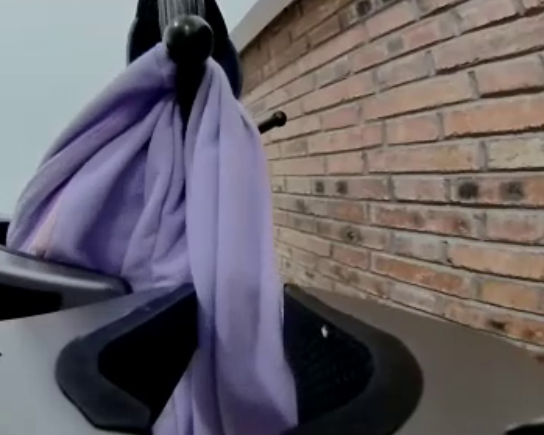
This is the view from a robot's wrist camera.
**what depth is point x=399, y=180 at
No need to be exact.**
Roughly 46 centimetres from the viewpoint.

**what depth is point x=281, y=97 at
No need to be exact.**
Roughly 69 centimetres from the viewpoint.

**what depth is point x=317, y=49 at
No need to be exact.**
Roughly 53 centimetres from the viewpoint.

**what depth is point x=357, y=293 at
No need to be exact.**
Roughly 62 centimetres from the viewpoint.

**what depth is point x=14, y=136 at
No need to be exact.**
Roughly 59 centimetres from the viewpoint.

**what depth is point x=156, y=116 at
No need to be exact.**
Roughly 10 centimetres from the viewpoint.

